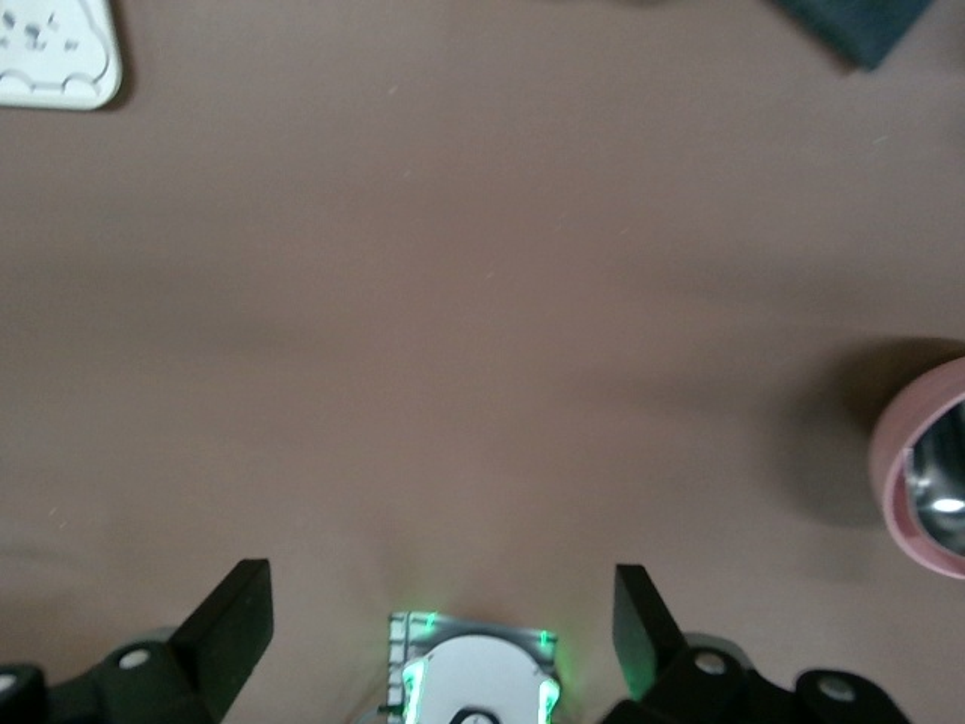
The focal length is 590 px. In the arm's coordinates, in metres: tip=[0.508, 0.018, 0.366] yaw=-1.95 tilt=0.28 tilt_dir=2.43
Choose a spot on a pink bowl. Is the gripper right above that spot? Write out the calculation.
Pink bowl: at (937, 391)
Spot straight below the gripper: (509, 277)
Error right in the image ~ 0.324 m
Error up in the image ~ -0.065 m
Image right, in the arm's axes = (cos(yaw), sin(yaw)) = (cos(-1.95), sin(-1.95)) = (-0.370, -0.929)
Image up, in the arm's axes = (-sin(yaw), cos(yaw)) = (0.929, -0.370)
Move = error right * image right + error up * image up = 0.324 * (-0.370, -0.929) + (-0.065) * (0.929, -0.370) = (-0.180, -0.277) m
Goal = tip + move = (0.508, 0.018) + (-0.180, -0.277) = (0.328, -0.259) m
Length of the move = sqrt((-0.180)**2 + (-0.277)**2) = 0.330 m
Lined up (within 0.02 m)? 0.330 >= 0.02, so no
